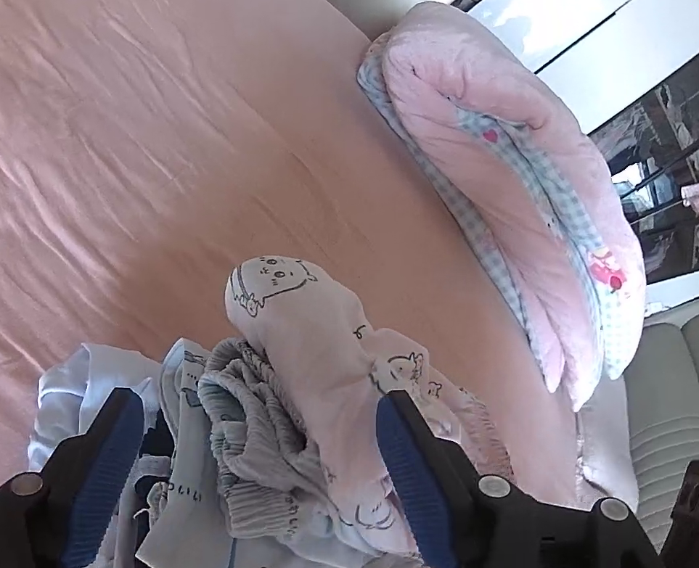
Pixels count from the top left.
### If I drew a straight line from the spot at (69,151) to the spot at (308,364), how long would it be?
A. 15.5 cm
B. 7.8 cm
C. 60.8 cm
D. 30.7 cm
D

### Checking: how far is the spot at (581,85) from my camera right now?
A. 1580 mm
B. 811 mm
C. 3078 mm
A

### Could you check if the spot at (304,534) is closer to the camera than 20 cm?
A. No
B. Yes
B

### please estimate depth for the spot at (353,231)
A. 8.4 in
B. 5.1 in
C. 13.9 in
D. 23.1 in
D

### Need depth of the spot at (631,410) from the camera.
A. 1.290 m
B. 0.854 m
A

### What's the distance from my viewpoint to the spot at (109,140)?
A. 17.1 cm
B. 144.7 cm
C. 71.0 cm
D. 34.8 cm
D

